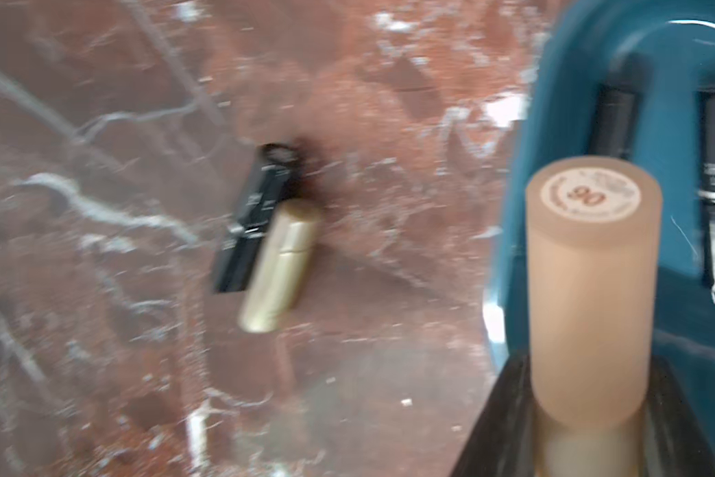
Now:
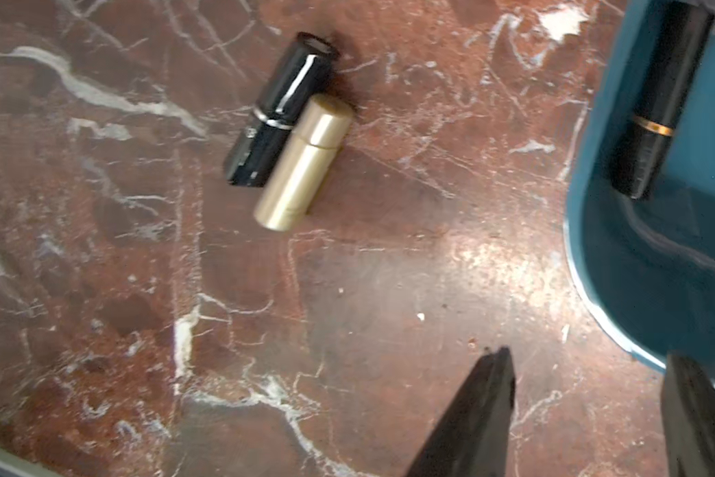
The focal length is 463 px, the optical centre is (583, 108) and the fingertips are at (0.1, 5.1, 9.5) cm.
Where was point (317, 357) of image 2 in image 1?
[317, 445]
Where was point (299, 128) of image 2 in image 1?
[270, 235]
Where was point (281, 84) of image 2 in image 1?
[248, 196]
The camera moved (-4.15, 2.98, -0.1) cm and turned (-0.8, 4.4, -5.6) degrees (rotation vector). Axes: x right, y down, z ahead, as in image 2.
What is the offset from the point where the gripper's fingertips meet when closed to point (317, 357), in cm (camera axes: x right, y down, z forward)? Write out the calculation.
In image 1: (317, 445)
Lens distortion: small
Without the rotation = (317, 445) rotated by (0.8, -4.4, 5.6) degrees = (237, 422)
Shift in x = 237 - 317 = -80 px
Pixels from centre = 237 - 583 = -346 px
Depth = (focal length * move right - pixels from centre * move ahead) / shift = (463 * (-4.15) - (-346) * (-0.1)) / (-80) = (-1921.45 - 34.6) / (-80) = -1956.05 / (-80) = 24.5 cm
Right of the camera ~ -14.1 cm
Down from the camera ~ 12.2 cm
From the fingertips = (right, down, depth) - fingertips = (-14.1, 12.2, 24.5) - (0.1, 5.1, 9.5) = (-14.2, 7.1, 15.0) cm
Would the fingertips close on that exact spot? no
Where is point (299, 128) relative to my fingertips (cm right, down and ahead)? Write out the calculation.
In image 1: (270, 235)
Lens distortion: small
Without the rotation = (270, 235) rotated by (0.8, -4.4, 5.6) degrees = (205, 201)
Shift in x = 205 - 299 = -94 px
Pixels from centre = 205 - 583 = -378 px
Depth = (focal length * move right - pixels from centre * move ahead) / shift = (463 * (-4.15) - (-378) * (-0.1)) / (-94) = (-1921.45 - 37.8) / (-94) = -1959.25 / (-94) = 20.8 cm
Right of the camera = (x - centre x) * depth / focal length = (299 - 583) * 20.8 / 463 = -12.8 cm
Down from the camera = (y - centre y) * depth / focal length = (128 - 108) * 20.8 / 463 = 0.9 cm
From the fingertips = (right, down, depth) - fingertips = (-12.8, 0.9, 20.8) - (0.1, 5.1, 9.5) = (-12.9, -4.2, 11.3) cm
Would the fingertips close on that exact spot? no
